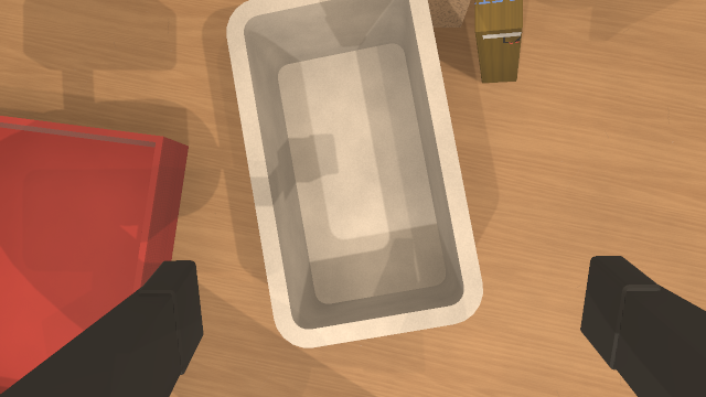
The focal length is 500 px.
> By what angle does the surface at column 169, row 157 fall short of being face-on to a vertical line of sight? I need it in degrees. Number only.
90
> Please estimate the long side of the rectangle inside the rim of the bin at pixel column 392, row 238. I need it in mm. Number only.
149
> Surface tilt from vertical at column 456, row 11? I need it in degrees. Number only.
0
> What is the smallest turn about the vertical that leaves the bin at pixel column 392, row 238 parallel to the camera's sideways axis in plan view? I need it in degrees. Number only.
80
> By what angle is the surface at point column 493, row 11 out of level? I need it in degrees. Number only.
12
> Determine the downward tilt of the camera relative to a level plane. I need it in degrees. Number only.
85
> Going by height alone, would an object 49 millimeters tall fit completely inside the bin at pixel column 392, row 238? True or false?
True
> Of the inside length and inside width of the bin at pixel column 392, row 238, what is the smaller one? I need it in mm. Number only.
79
